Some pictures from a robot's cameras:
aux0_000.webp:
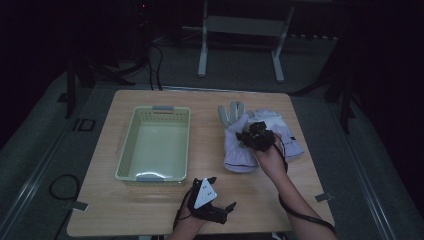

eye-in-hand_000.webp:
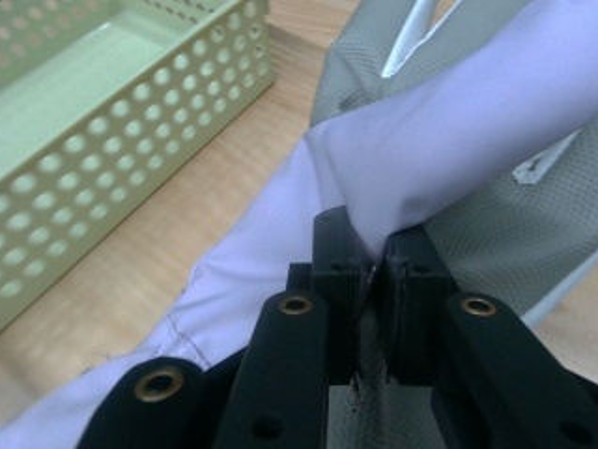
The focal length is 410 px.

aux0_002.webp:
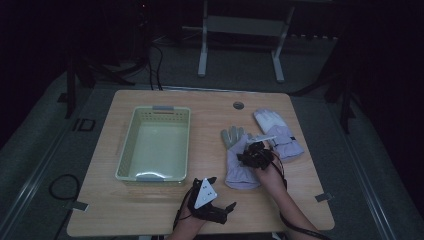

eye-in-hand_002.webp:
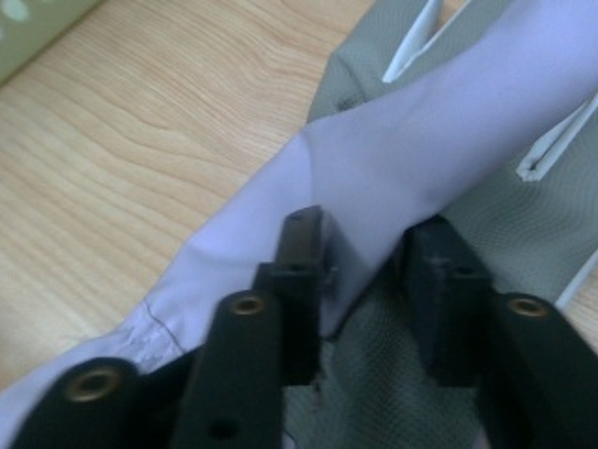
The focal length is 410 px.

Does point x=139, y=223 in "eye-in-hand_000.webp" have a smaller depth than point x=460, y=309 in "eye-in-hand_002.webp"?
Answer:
no
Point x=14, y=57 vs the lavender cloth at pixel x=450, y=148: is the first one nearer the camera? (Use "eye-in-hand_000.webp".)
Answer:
no
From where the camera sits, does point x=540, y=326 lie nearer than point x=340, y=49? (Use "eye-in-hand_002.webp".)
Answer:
yes
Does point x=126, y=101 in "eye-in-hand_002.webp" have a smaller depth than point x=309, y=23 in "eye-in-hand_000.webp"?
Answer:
yes
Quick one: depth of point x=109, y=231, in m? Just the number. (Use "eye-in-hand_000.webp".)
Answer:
0.261
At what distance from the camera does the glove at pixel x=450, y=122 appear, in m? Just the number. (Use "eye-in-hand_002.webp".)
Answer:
0.079
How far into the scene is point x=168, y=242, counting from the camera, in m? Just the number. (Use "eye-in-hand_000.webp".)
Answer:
0.257
